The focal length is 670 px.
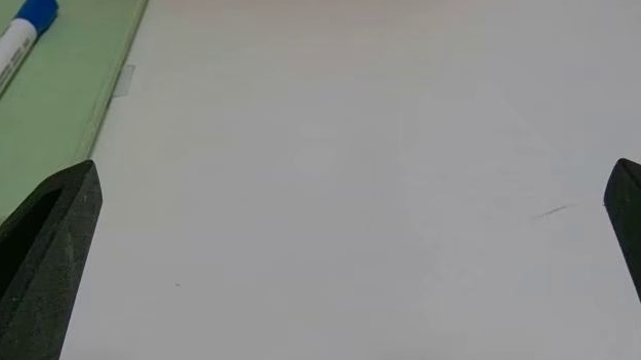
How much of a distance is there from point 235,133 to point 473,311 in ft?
0.464

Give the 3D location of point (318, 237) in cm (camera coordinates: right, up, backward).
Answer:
(-0.1, -2.3, -26.3)

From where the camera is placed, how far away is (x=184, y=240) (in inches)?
10.25

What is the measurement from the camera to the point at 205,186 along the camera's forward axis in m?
0.286

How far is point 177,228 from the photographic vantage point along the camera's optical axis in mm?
266

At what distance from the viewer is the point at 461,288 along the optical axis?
0.244m

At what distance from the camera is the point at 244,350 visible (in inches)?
8.71

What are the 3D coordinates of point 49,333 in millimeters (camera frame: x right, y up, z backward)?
(-40, -22, -94)

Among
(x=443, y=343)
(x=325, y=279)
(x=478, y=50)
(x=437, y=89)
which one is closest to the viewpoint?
(x=443, y=343)

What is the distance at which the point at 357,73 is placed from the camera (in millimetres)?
358

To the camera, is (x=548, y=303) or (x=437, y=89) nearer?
(x=548, y=303)

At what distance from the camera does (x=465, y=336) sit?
226 mm

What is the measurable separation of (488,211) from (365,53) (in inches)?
5.35

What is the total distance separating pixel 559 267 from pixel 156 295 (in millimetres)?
150

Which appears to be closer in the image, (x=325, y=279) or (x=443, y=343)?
(x=443, y=343)

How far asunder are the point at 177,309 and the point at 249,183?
7.3 cm

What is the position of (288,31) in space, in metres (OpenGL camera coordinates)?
(-0.019, 0.087, -0.394)

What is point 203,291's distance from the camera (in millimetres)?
240

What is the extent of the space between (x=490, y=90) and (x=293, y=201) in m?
0.131

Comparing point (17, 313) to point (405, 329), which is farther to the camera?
point (405, 329)

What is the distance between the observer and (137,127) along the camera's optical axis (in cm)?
31.8

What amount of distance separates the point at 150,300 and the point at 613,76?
265mm

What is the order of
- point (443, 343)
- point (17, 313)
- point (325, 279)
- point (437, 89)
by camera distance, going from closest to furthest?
point (17, 313) < point (443, 343) < point (325, 279) < point (437, 89)
